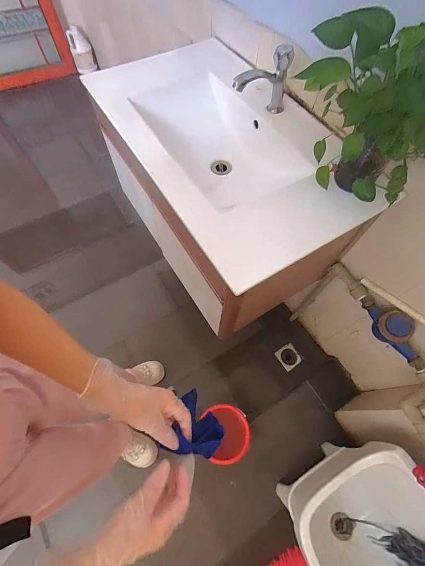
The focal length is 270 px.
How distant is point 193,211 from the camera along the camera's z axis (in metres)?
0.661

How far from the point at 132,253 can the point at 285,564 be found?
1.459 m

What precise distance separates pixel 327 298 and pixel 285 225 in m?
0.640

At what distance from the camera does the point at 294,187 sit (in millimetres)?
617

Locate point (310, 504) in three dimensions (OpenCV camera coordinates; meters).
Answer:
(0.263, 0.593, 0.729)

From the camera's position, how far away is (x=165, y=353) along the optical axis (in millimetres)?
1344

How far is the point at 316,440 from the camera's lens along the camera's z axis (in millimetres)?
1139

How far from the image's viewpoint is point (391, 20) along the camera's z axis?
38.1 centimetres

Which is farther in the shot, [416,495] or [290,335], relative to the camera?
[290,335]

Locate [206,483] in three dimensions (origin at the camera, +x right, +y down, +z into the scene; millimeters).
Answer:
(-26, 861, 1167)

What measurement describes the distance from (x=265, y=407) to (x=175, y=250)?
0.796 m

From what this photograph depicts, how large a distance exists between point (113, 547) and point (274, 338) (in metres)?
1.122

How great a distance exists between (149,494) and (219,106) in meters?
0.982

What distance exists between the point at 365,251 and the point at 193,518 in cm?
119.7

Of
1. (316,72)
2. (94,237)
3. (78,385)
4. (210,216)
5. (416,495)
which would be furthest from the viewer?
(94,237)

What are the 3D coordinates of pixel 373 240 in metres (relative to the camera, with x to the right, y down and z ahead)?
(0.434, -0.114, 0.734)

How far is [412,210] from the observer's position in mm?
620

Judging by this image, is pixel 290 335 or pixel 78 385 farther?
pixel 290 335

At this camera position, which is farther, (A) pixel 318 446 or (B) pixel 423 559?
(A) pixel 318 446

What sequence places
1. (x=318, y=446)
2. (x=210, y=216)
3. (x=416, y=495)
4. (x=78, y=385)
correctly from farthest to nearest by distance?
(x=318, y=446), (x=416, y=495), (x=210, y=216), (x=78, y=385)

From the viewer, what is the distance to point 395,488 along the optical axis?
32.87 inches

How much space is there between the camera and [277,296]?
84.0 centimetres

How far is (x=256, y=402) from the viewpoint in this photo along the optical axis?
1.220 metres
